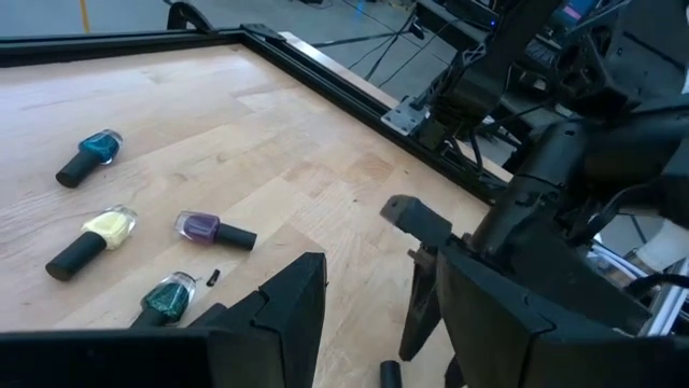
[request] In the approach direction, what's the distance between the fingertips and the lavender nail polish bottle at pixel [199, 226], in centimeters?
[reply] 15.1 cm
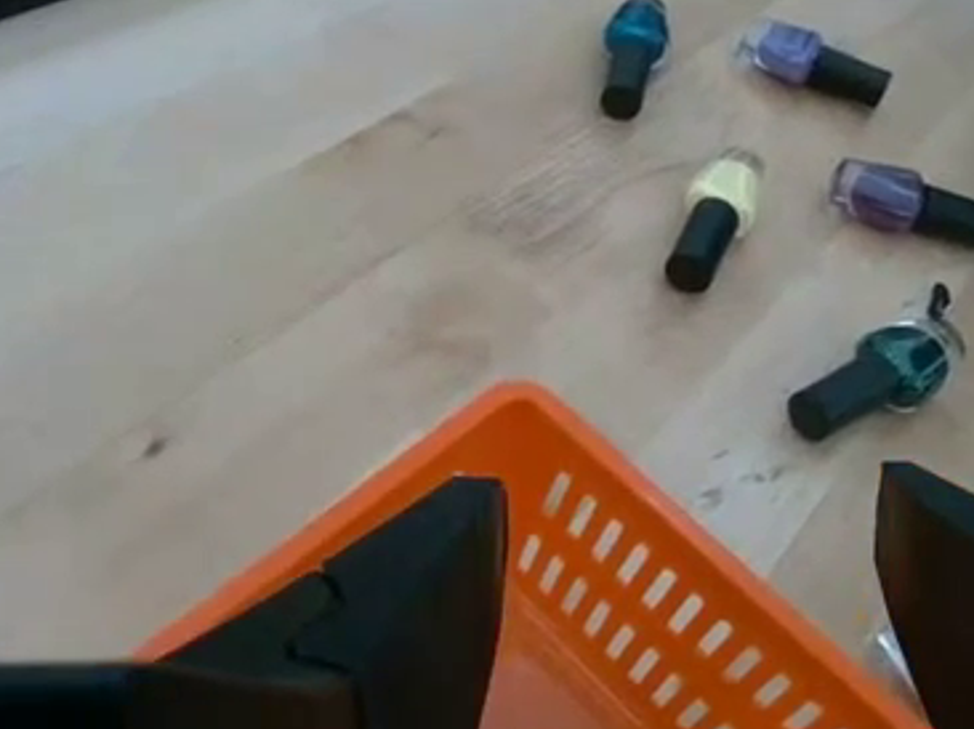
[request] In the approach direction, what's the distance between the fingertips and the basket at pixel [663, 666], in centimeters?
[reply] 5.0 cm
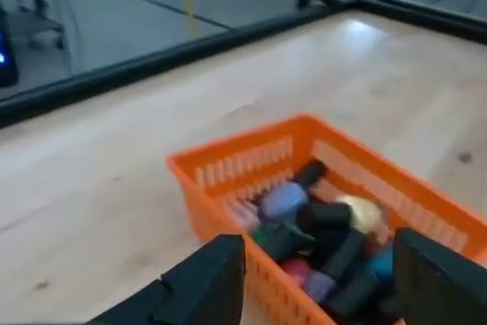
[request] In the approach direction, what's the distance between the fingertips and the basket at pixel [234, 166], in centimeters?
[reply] 15.5 cm
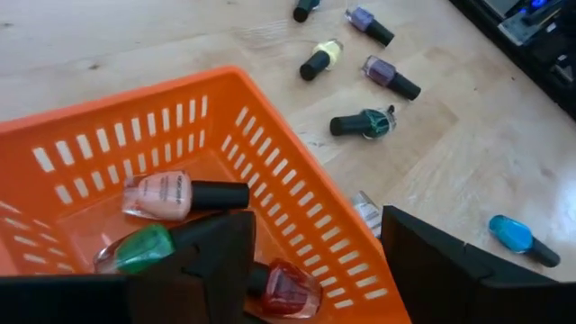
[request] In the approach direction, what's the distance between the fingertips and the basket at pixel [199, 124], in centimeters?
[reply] 6.2 cm
